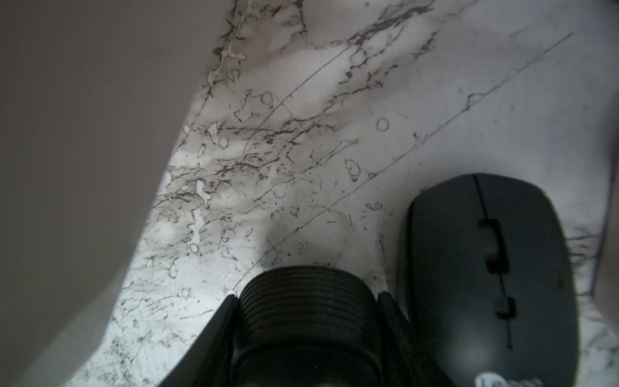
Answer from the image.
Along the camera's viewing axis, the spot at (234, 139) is 10.7 centimetres out.
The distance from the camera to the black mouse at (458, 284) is 7.7 centimetres.
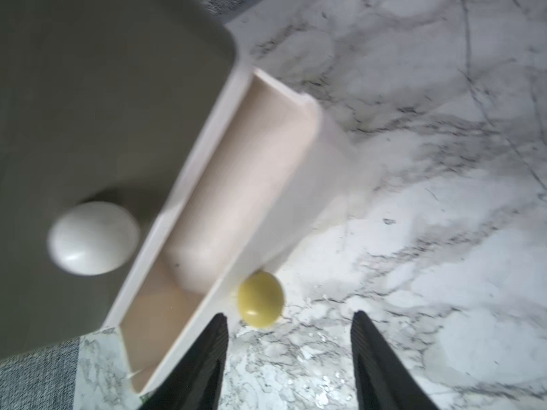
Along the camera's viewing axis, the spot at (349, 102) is 22.5 centimetres out.
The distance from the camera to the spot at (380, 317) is 19.2 centimetres.
